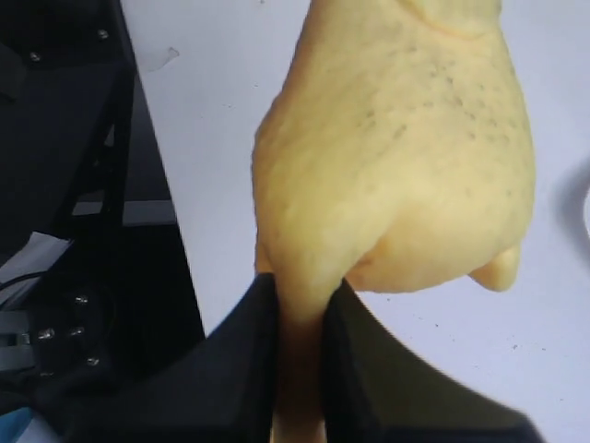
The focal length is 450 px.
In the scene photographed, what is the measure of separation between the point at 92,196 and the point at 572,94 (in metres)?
0.54

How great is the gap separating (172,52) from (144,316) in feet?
0.94

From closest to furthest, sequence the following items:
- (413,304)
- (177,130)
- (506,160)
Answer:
1. (506,160)
2. (413,304)
3. (177,130)

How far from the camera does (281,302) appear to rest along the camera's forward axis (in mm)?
103

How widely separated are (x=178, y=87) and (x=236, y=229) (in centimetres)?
15.6

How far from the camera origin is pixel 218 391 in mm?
62

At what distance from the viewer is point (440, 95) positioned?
0.11 meters

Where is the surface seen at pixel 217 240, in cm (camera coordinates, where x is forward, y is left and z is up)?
(41.6, 7.0, -3.4)

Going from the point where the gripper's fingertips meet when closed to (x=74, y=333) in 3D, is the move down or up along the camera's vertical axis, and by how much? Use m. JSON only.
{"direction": "down", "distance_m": 0.070}

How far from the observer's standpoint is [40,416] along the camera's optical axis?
39.8 centimetres

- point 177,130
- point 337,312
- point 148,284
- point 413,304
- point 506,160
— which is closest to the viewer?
point 337,312

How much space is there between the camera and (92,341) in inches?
14.82

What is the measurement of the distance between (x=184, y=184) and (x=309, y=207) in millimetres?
348

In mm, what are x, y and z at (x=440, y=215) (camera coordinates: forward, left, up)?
(108, -35, -3)

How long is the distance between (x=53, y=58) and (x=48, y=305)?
25.2 centimetres

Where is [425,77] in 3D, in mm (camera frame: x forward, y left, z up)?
(115, -33, 32)

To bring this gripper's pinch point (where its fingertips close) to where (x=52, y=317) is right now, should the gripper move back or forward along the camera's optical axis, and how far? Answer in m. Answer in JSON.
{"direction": "forward", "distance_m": 0.231}

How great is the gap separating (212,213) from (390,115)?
329 mm

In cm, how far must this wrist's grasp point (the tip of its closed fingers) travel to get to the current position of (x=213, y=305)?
29.8

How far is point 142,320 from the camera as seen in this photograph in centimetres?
50.6

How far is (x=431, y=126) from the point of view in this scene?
111mm

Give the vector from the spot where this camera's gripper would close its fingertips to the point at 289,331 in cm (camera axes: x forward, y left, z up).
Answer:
(-1.6, 0.3, 0.4)

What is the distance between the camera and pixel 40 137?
47.5cm

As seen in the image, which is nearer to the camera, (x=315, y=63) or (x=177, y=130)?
(x=315, y=63)

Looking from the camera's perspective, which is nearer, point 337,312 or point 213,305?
point 337,312

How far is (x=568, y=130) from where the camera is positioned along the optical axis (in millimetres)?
407

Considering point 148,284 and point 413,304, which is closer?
point 413,304
